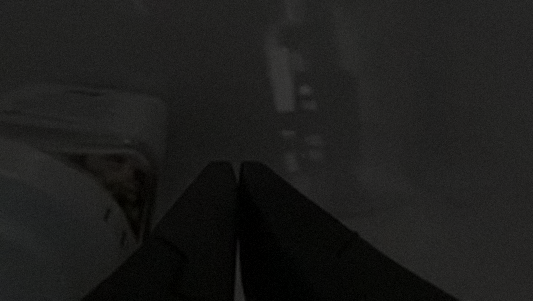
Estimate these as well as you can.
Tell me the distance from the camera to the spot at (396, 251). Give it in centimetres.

19.9 cm

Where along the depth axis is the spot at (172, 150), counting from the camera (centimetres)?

18.1 cm

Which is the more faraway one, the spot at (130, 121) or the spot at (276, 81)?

the spot at (276, 81)

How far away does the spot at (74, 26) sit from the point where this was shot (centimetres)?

16.9 cm

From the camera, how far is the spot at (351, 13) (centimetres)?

18.1 cm

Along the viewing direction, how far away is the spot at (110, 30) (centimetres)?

17.0 cm

